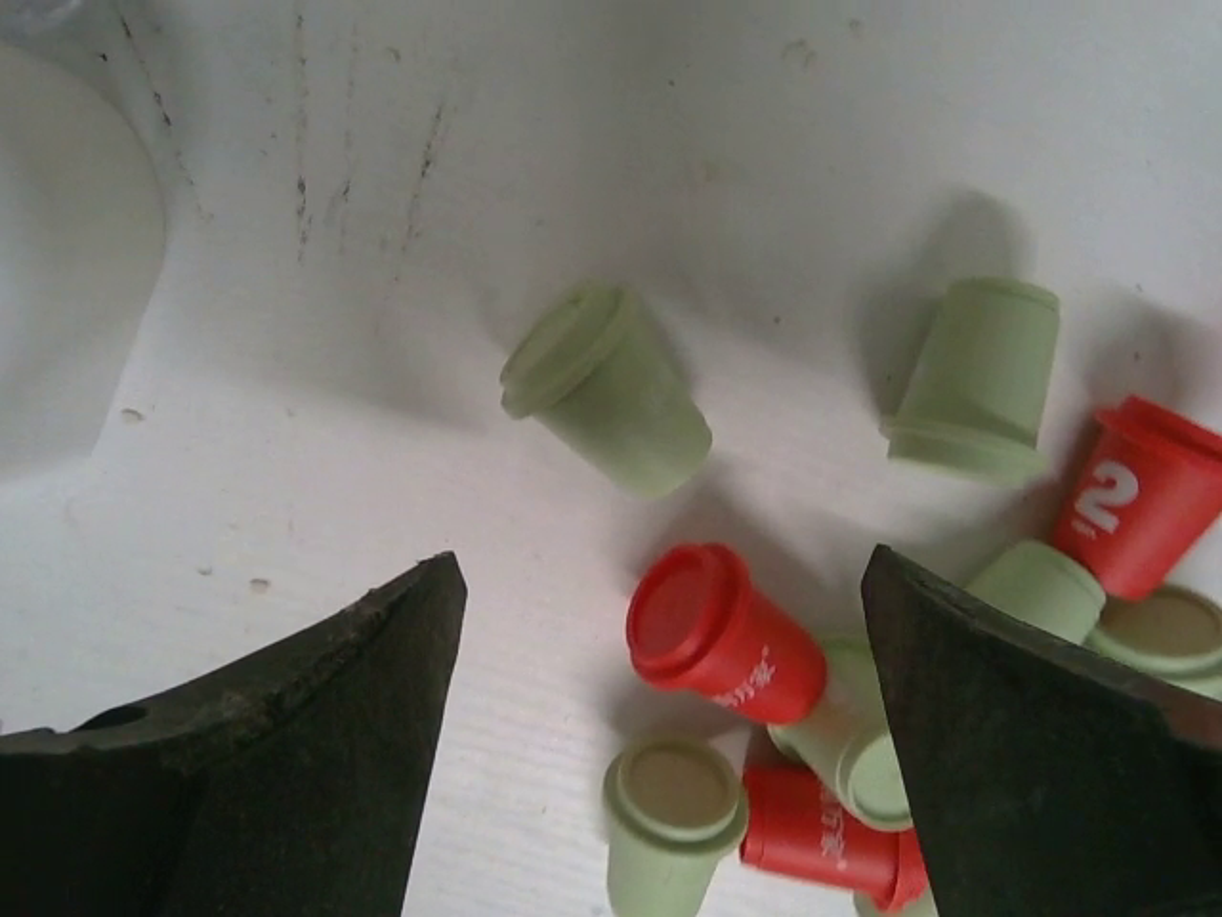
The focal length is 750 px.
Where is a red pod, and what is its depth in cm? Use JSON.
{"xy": [716, 621], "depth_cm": 16.1}
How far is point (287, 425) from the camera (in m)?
0.175
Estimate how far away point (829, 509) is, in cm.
18.8
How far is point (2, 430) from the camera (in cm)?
14.3
